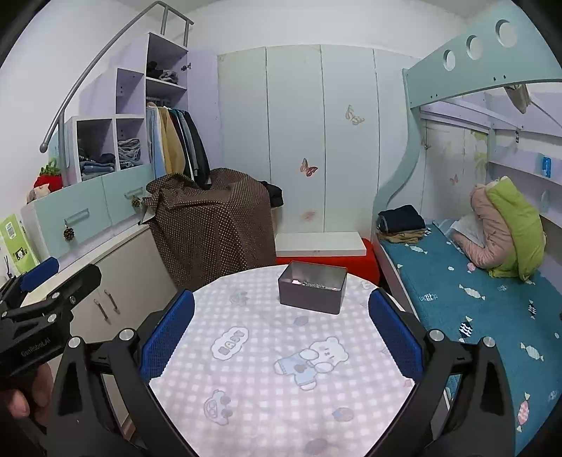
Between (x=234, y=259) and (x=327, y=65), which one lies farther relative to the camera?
(x=327, y=65)

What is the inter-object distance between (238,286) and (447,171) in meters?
1.723

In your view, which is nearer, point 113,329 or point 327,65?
point 113,329

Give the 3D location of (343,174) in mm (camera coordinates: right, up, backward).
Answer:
(448, 391, -1476)

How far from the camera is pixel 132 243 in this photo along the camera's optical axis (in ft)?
2.702

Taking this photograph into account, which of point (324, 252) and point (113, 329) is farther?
point (324, 252)

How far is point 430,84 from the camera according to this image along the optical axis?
0.807 meters

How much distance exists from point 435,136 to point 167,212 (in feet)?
6.047

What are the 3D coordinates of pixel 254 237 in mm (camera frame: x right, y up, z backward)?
(-134, -41, -1095)

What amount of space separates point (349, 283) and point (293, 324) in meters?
0.200

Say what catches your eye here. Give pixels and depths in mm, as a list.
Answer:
- round table (267, 394): 274 mm
- gray metal box (312, 287): 438 mm

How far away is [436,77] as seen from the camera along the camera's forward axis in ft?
2.383

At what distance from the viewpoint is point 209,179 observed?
150.6 cm

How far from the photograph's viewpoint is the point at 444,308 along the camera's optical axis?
2.273 feet

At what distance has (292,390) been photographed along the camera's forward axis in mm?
279

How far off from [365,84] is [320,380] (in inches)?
64.92

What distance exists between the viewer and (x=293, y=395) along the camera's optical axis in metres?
0.270

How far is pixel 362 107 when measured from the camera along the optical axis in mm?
1270
